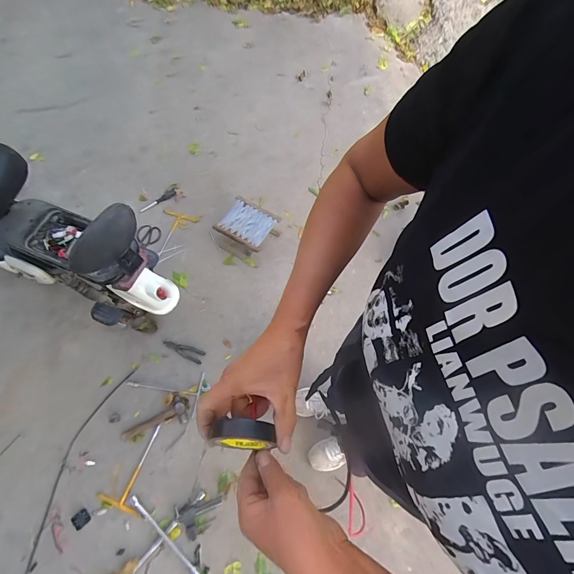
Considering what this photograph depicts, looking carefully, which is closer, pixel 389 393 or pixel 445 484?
pixel 445 484

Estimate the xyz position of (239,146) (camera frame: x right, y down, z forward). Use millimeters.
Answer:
(-258, -764, 1784)

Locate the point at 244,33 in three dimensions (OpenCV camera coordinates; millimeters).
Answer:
(-283, -1671, 2162)

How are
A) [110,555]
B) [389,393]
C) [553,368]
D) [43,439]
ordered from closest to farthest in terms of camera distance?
[553,368] < [389,393] < [110,555] < [43,439]

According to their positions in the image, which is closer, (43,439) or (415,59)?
(43,439)

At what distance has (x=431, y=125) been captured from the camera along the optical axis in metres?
0.263

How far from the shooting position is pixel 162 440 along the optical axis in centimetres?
123.6

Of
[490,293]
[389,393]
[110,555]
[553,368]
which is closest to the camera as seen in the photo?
[553,368]

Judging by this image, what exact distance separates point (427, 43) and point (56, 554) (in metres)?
3.279

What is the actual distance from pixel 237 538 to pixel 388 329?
3.990 feet

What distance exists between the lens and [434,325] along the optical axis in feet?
0.703

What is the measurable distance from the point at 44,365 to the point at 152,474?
60.0 centimetres

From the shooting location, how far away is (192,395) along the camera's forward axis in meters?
1.302

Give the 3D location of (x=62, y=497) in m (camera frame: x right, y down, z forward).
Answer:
(-0.780, 0.730, 1.138)

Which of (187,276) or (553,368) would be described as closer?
(553,368)

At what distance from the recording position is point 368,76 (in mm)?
2126

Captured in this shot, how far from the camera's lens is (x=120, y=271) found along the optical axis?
879mm

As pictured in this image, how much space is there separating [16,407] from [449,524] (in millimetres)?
1557

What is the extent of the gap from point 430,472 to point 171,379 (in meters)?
1.278

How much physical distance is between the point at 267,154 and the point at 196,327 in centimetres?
102.8

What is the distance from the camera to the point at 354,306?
4.356 feet

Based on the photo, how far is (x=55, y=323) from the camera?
1354mm

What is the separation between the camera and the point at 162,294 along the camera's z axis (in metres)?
1.112
